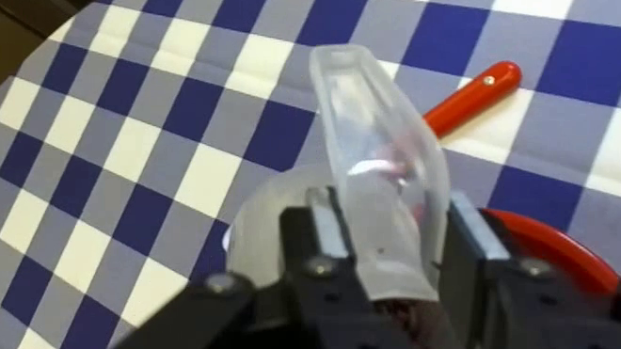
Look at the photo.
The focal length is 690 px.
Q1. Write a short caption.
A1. Gripper holding a clear plastic item over checkered cloth

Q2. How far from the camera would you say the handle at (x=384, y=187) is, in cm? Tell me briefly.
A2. Maybe 17.7cm.

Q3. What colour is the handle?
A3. The handle is red.

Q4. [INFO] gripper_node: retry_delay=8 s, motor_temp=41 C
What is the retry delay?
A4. The retry delay is 8 s.

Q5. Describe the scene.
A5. A dark gripper holds a translucent plastic item above a table with a blue and white checkered cloth. A red handle and part of a round red item are visible to the right, and a pale translucent item sits behind the gripper.

